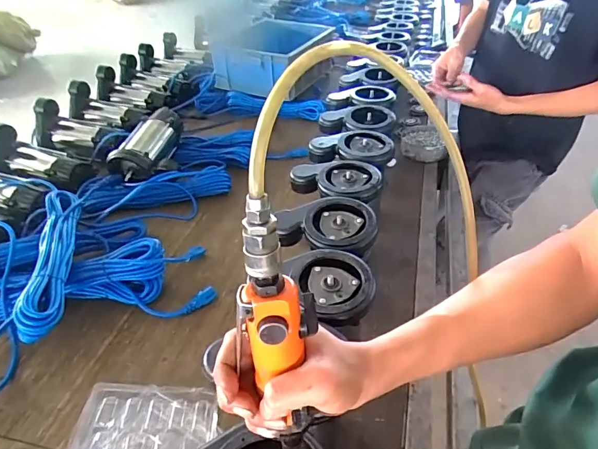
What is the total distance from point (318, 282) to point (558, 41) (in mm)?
821

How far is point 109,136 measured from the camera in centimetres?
115.3

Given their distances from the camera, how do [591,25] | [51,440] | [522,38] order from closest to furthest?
[51,440] → [591,25] → [522,38]

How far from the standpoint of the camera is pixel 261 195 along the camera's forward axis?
234 millimetres

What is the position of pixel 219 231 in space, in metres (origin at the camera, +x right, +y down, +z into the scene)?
(-0.184, 0.017, 0.967)

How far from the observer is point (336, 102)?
3.293 feet

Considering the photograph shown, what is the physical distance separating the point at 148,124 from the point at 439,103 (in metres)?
0.932

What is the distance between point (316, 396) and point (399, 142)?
1014mm

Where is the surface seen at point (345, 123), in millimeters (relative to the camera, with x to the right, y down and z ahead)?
(107, -233, 931)

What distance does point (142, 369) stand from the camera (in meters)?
0.671

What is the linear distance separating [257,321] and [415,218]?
0.749m

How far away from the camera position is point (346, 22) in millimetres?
2102

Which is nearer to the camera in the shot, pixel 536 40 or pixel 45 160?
pixel 536 40

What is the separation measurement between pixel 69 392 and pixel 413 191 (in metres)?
0.828

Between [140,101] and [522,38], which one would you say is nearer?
[522,38]

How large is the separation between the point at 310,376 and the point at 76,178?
99.6 cm

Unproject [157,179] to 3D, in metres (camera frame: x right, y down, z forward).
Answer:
(-0.333, -0.107, 0.982)

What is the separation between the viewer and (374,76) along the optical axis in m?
1.131

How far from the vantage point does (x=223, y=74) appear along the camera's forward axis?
4.652 ft

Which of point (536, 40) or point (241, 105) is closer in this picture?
point (536, 40)

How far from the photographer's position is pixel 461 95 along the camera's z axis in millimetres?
918

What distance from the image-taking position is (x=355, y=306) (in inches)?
20.01

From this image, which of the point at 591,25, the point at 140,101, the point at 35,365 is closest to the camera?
the point at 35,365
